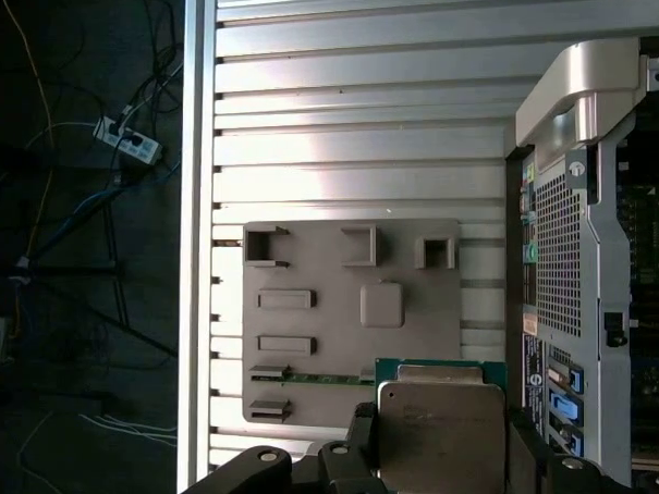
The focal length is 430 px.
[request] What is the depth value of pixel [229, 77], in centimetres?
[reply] 47.1 cm.
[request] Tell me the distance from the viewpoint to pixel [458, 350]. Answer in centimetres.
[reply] 40.8 cm.
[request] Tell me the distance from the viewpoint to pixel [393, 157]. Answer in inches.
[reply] 17.1 in.
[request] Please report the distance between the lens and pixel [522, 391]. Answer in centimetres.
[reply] 38.6 cm.
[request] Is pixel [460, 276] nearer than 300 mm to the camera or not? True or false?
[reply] False.
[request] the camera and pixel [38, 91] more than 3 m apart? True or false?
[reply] False.
